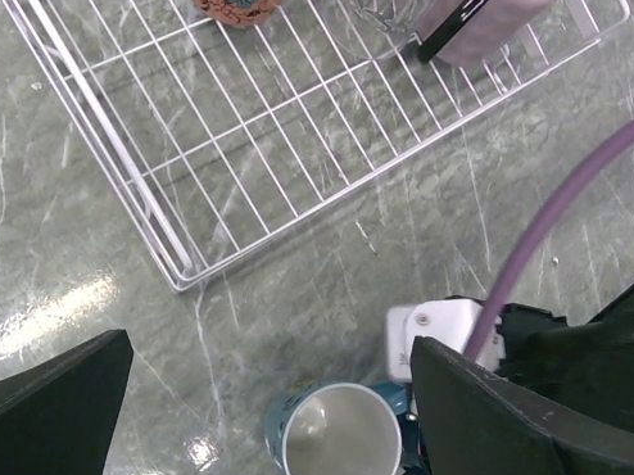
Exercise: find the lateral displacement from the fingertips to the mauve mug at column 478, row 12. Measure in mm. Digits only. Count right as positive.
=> +146
